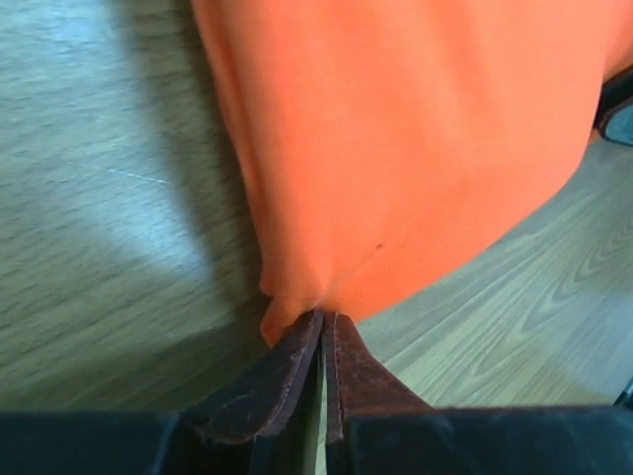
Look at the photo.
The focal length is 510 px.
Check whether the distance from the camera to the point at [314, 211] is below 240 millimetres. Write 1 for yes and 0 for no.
1

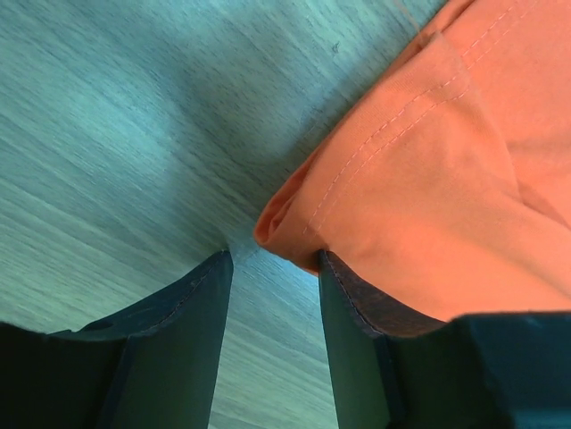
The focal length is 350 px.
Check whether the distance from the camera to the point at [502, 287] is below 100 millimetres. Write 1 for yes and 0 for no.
0

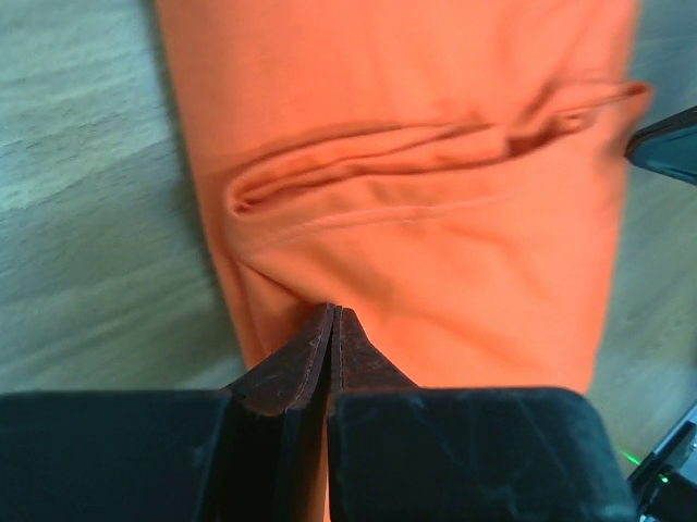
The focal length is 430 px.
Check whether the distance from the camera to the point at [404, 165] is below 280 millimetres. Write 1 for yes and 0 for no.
1

